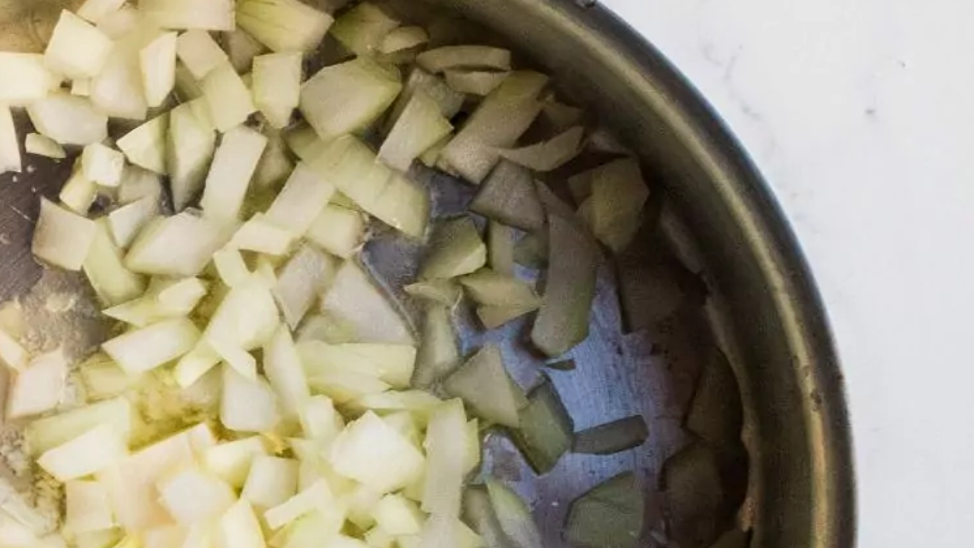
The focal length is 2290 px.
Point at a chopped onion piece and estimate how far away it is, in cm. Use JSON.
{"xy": [566, 291], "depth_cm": 56.0}
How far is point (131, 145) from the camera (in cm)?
55.7
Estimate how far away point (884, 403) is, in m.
0.56
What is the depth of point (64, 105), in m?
0.56
